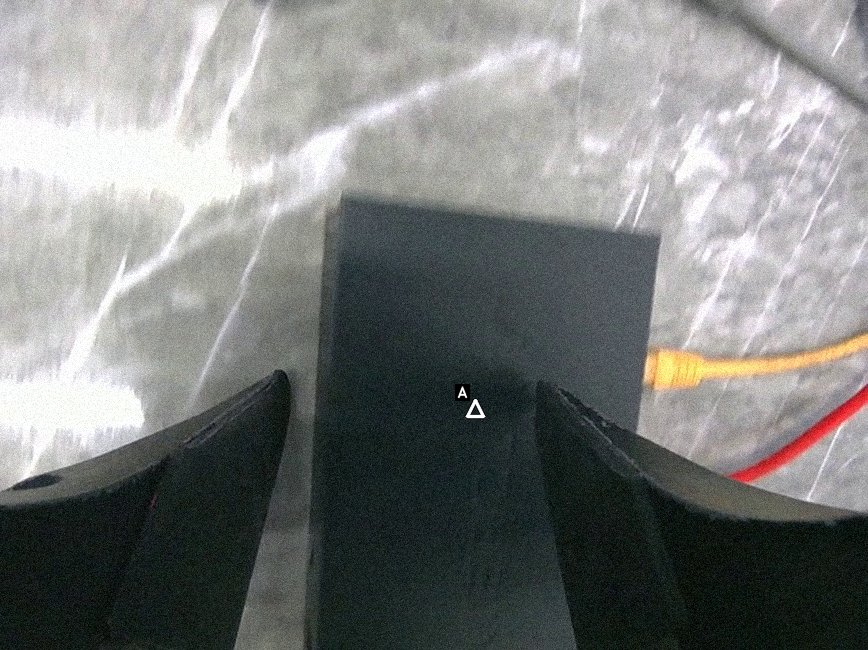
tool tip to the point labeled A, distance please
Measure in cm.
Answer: Roughly 1.9 centimetres.
